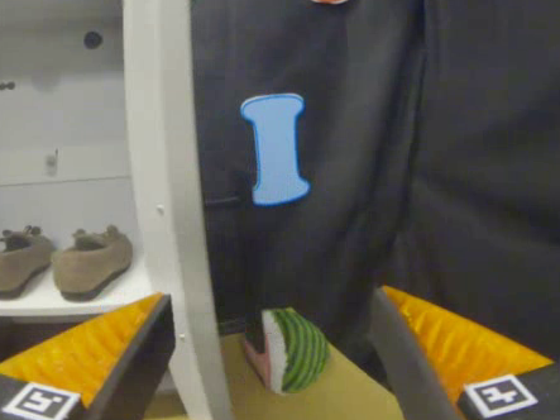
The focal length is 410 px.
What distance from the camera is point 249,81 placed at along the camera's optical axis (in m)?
0.872

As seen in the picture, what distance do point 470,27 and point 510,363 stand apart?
943mm

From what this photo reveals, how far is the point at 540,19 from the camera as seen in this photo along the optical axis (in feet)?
2.071

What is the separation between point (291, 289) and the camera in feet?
3.480

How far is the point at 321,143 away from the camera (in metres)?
0.953

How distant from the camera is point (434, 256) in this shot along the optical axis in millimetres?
1010

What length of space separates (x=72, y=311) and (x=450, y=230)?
830 millimetres

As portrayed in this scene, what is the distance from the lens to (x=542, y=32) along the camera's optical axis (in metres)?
0.638

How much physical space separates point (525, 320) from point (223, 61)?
956 mm

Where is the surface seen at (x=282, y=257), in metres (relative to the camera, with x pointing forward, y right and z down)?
(1.026, 0.006, 0.136)

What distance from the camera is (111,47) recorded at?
2.332 ft

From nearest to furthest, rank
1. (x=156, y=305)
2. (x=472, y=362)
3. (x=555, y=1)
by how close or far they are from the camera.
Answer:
1. (x=472, y=362)
2. (x=156, y=305)
3. (x=555, y=1)

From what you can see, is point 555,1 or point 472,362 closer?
point 472,362

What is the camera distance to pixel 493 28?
0.737 metres

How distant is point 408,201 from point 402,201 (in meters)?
0.020

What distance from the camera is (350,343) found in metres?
1.188

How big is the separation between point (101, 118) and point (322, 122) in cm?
49.5

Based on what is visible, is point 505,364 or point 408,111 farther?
point 408,111

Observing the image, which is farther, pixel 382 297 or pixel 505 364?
pixel 382 297

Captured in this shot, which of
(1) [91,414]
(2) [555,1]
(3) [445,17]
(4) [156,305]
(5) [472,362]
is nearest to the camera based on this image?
(1) [91,414]

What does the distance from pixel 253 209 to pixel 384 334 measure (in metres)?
0.839

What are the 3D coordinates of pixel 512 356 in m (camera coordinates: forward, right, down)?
(0.101, 0.067, 0.053)

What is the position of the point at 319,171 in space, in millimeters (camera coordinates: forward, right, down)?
(970, 92, -103)
